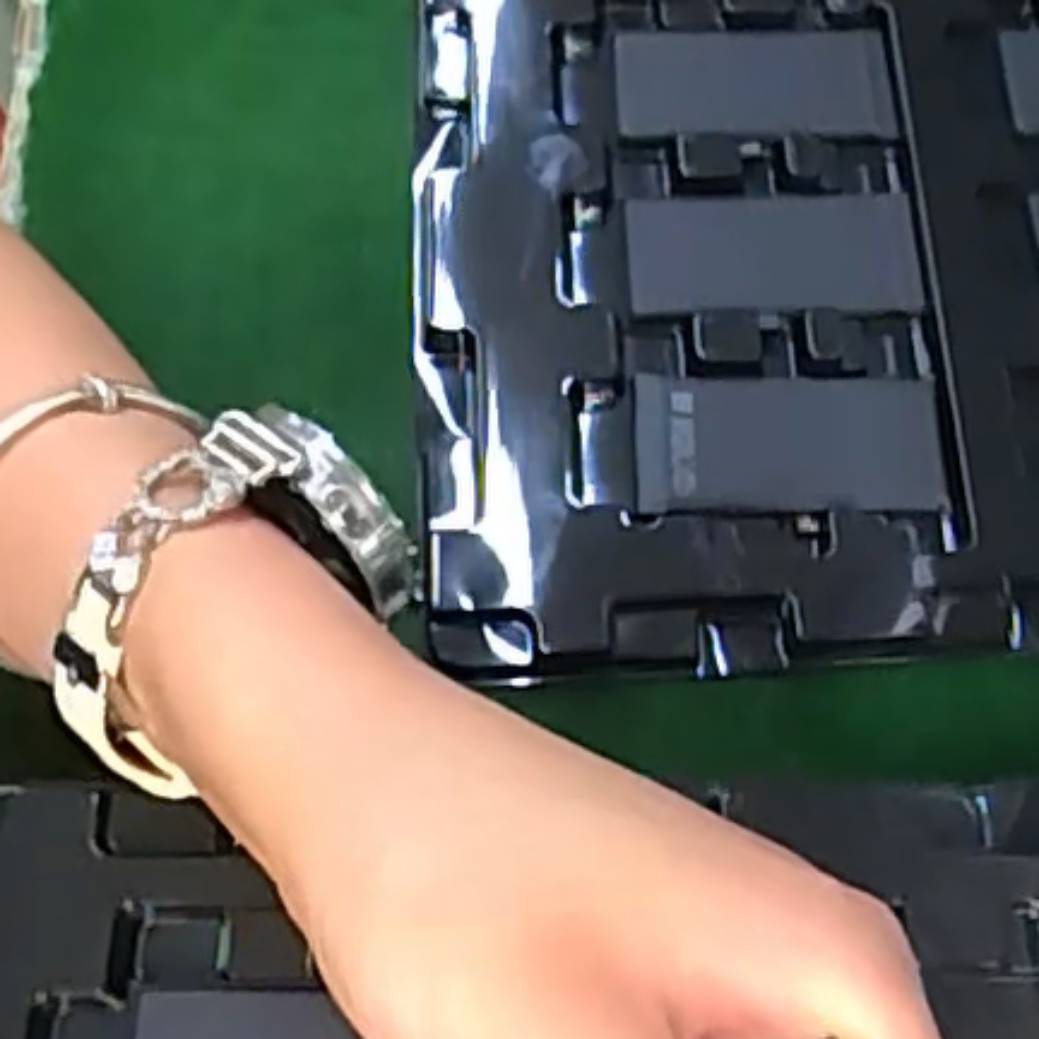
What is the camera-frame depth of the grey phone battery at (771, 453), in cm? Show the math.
Edges: (633, 445), (940, 443)
Physical size across the view ≈ 7.6 cm
Size in pixels = sqrt((940 - 633)^2 + (445 - 443)^2) = 307 px
Focal length ≈ 1380 px
Distance = focal length * physical size / size in pixels = 1380 * 7.6 / 307 = 34.2 cm
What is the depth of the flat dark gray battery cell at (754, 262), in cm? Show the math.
Edges: (626, 260), (916, 253)
Physical size across the view ≈ 7.6 cm
Size in pixels = sqrt((916 - 626)^2 + (260 - 253)^2) = 290 px
Distance = focal length * physical size / size in pixels = 1380 * 7.6 / 290 = 36.2 cm
